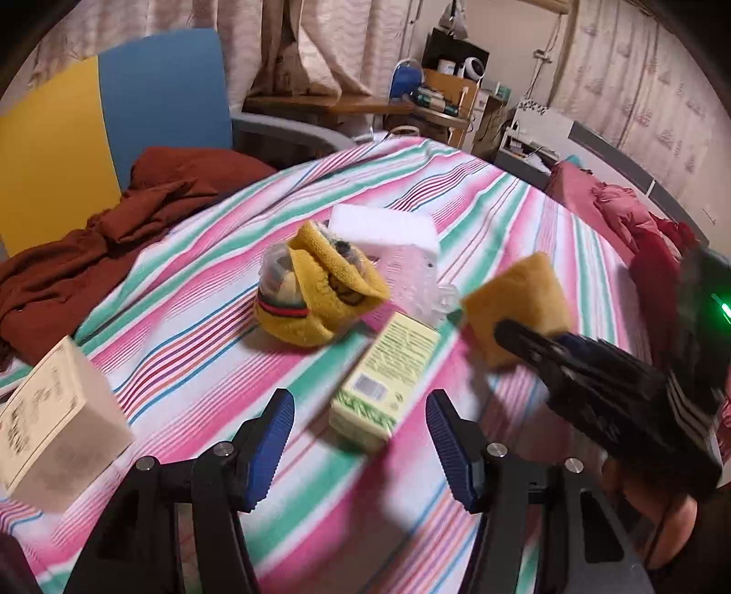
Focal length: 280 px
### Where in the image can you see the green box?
[386, 377]

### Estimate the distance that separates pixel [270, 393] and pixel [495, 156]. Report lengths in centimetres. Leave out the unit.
273.4

